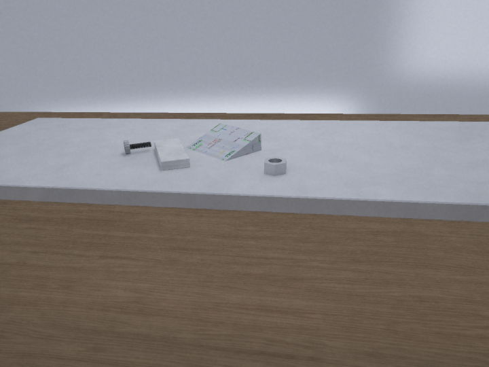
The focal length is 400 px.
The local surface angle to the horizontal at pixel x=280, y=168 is 90 degrees.
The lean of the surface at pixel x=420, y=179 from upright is 90 degrees.
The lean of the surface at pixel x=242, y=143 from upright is 70 degrees.
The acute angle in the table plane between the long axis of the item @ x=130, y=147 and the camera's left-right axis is 22 degrees.
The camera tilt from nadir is 68 degrees.
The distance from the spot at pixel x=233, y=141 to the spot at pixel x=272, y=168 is 7 inches.
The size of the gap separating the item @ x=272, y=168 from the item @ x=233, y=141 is 3 inches.
